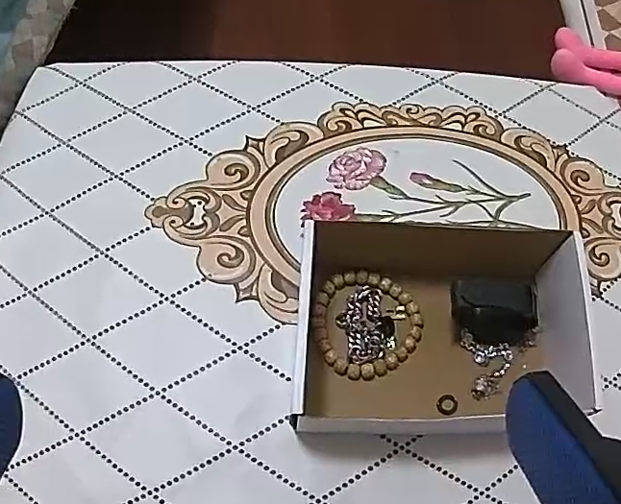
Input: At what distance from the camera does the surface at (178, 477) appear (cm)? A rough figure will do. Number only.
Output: 35
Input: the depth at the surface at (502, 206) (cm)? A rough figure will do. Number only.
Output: 45
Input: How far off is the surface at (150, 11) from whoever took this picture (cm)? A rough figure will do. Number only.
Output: 116
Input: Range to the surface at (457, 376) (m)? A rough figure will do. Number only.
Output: 0.39
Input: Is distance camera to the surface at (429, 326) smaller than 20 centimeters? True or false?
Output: false
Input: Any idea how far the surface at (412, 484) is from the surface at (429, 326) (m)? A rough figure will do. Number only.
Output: 0.11
